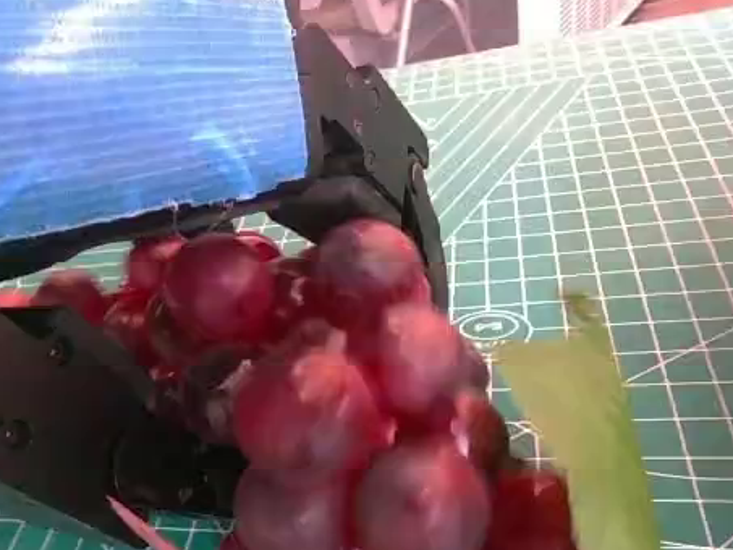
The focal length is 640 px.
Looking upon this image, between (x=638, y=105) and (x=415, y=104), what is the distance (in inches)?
3.49

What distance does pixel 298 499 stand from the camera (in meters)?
0.076

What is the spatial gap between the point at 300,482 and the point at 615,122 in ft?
0.672

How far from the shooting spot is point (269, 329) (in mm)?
100

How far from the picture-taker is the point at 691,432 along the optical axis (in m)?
0.137

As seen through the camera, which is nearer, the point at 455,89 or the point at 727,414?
the point at 727,414

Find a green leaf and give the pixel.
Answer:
[594, 478]

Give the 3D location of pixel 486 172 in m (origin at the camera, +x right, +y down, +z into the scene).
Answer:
(0.042, -0.036, 0.231)

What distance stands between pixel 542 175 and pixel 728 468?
0.389ft

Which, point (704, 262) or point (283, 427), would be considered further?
point (704, 262)

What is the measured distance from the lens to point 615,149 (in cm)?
22.5

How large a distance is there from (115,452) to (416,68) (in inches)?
10.53

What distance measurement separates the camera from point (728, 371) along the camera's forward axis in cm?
14.7

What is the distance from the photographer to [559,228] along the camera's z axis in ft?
0.651

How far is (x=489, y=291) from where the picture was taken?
0.183 m

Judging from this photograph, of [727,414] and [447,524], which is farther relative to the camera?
[727,414]

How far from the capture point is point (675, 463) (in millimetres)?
132

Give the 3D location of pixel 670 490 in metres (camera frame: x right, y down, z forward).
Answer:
(0.060, 0.043, 0.127)
